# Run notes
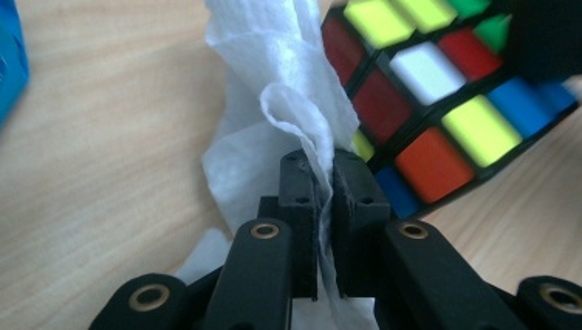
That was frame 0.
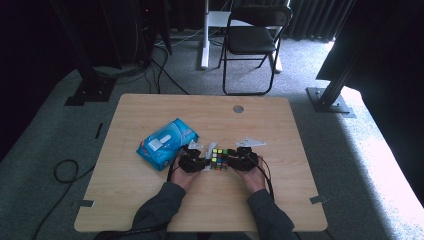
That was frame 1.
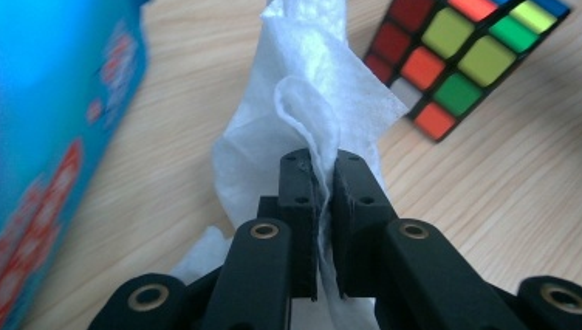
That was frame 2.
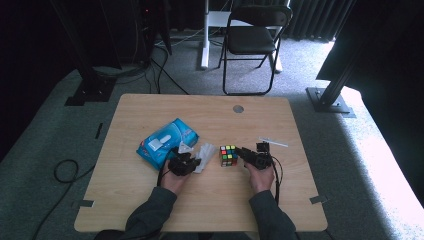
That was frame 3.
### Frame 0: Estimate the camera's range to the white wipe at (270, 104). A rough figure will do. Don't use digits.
eight centimetres

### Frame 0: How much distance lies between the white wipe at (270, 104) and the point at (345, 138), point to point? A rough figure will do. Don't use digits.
two centimetres

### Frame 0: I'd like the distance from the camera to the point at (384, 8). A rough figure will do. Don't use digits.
nine centimetres

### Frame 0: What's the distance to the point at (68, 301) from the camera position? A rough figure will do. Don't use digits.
nine centimetres

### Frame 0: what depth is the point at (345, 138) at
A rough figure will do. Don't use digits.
nine centimetres

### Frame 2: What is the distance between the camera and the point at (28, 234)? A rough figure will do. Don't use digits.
eight centimetres

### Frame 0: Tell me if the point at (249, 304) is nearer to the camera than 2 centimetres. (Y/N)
N

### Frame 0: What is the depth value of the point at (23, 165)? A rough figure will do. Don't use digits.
ten centimetres

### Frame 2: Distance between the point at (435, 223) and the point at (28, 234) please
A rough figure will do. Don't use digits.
fourteen centimetres

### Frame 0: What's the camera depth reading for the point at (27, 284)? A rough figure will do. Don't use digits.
nine centimetres

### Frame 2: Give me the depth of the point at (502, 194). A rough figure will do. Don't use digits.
sixteen centimetres

